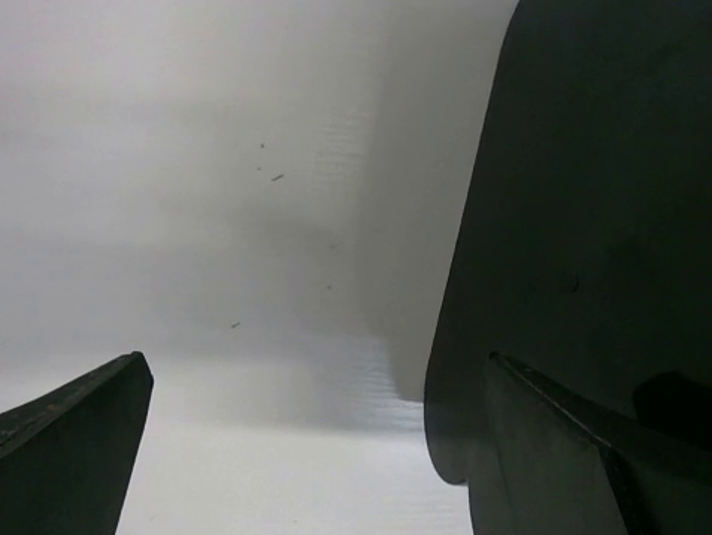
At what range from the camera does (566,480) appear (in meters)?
0.098

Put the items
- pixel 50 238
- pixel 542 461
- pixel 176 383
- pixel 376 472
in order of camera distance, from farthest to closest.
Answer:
pixel 376 472 → pixel 176 383 → pixel 50 238 → pixel 542 461

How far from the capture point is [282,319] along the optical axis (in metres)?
0.247

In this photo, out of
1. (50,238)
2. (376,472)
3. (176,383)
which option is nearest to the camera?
(50,238)

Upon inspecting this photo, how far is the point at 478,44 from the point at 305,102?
0.071 m

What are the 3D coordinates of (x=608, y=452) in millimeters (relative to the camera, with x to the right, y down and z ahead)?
(36, 27, 84)

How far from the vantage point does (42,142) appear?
213 millimetres

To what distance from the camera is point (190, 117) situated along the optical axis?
220 mm

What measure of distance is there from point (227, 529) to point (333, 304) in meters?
0.122

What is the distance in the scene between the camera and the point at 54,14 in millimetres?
203

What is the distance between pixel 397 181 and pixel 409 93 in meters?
0.034

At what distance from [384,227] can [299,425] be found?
0.318ft

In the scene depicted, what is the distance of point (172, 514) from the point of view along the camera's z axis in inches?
10.39

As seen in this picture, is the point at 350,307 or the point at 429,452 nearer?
the point at 350,307

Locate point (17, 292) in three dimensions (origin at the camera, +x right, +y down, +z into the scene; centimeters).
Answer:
(-13.4, 1.0, 22.6)

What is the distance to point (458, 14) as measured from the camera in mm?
226

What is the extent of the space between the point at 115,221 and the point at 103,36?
6.7cm

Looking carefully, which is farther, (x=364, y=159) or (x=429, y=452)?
(x=429, y=452)

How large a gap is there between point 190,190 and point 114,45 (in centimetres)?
5.7

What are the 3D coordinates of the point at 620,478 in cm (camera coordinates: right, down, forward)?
(3.6, 2.9, 8.0)

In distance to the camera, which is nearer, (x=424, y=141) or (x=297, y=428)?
(x=424, y=141)

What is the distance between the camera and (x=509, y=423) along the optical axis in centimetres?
13.1

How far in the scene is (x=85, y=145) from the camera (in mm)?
216
